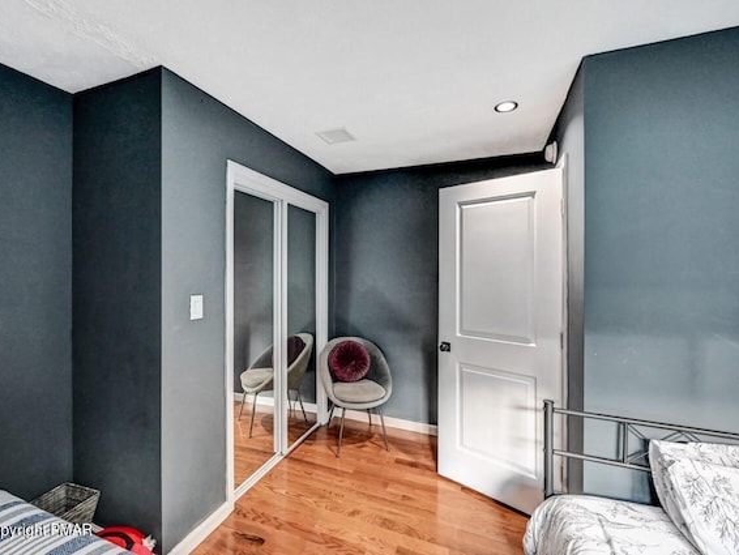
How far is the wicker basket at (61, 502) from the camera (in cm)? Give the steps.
Edges: (33, 499), (94, 517)
Physical size ≈ 32.7 cm
Apparent size = √((94 - 33)² + (517 - 499)²) = 64 px
Focal length ≈ 360 px
Depth = focal length × physical size / apparent size = 360 × 32.7 / 64 = 183.9 cm
